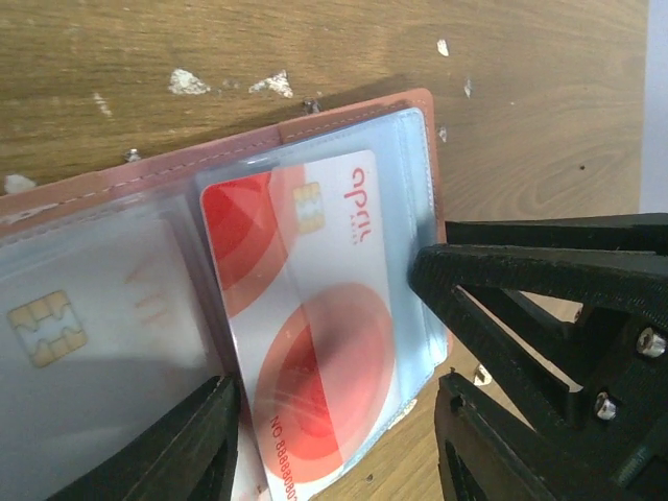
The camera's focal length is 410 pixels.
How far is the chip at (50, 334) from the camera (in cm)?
7.8
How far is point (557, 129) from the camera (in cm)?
23.9
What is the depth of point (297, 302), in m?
0.10
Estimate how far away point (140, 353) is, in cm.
8.5
